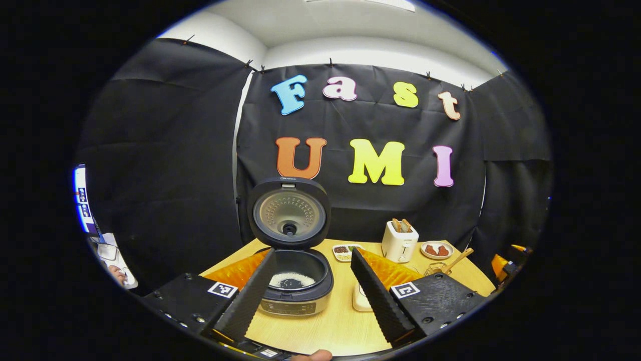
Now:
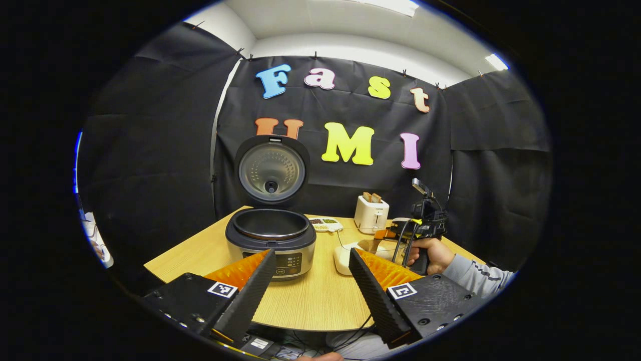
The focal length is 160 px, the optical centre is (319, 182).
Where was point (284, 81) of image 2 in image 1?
[302, 94]
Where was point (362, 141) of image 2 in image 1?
[391, 158]
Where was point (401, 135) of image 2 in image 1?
[434, 149]
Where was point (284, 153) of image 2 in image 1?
[300, 198]
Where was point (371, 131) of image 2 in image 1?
[401, 146]
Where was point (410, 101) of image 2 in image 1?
[440, 107]
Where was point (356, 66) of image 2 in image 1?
[377, 71]
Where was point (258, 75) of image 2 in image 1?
[273, 89]
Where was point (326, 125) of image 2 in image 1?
[352, 142]
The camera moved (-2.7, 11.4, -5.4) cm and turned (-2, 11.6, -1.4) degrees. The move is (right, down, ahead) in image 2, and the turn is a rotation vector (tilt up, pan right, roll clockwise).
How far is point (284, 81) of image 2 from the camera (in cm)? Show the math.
Match in image 1: (302, 94)
Lens distortion: too large to triangulate
Depth by eye ≈ 87.1 cm
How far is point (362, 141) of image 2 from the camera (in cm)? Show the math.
Match in image 1: (391, 158)
Lens distortion: too large to triangulate
Depth by eye ≈ 94.8 cm
